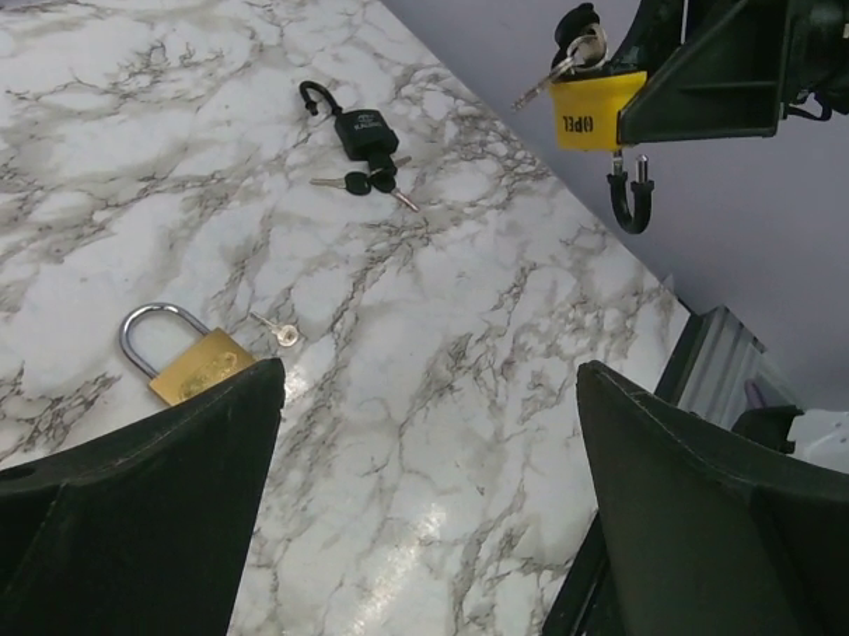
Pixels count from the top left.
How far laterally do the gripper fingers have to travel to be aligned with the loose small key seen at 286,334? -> I'd say 13.4 centimeters to the left.
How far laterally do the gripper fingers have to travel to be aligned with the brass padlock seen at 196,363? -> I'd say 18.2 centimeters to the left.
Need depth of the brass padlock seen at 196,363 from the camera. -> Estimated at 40.2 centimeters.
